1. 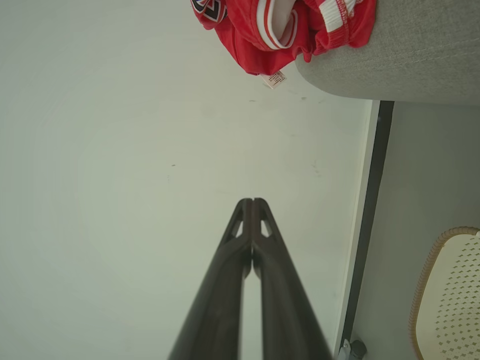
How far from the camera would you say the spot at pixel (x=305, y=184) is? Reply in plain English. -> About 26.4 inches.
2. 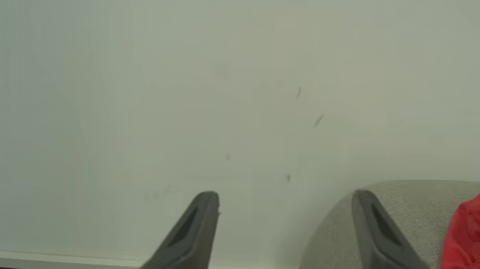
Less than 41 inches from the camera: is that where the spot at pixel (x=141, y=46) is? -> Yes
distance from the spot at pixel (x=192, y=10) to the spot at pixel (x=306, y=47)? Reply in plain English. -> My estimate is 5.6 inches.
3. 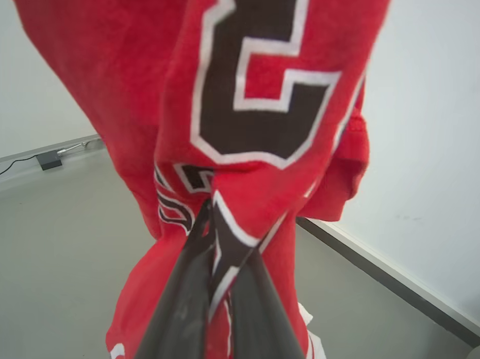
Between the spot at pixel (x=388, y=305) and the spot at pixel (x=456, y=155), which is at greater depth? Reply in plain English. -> the spot at pixel (x=388, y=305)
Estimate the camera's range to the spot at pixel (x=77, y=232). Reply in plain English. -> Around 24.8 inches.
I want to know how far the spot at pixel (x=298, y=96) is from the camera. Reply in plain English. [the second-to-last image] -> Estimated at 17.6 inches.
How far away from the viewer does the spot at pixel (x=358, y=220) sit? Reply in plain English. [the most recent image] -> About 24.1 inches.
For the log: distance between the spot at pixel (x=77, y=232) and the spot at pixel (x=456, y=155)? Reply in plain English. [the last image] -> About 33.7 inches apart.
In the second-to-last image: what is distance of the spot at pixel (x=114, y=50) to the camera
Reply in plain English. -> Estimated at 17.9 inches.
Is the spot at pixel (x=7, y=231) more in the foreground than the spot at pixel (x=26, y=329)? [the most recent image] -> No
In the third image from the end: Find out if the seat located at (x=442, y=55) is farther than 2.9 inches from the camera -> Yes
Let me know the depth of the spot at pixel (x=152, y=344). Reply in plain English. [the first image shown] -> Around 34.6 inches.
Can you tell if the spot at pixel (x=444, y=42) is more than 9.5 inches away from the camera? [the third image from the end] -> No
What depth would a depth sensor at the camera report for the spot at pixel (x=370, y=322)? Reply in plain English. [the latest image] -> 21.6 inches from the camera.
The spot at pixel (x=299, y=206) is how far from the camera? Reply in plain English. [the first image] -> Around 27.3 inches.
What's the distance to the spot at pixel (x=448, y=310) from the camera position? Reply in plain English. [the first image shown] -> The camera is 15.1 inches from the spot at pixel (x=448, y=310).
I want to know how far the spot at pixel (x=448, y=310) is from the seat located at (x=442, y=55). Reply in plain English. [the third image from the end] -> Approximately 18.6 inches.
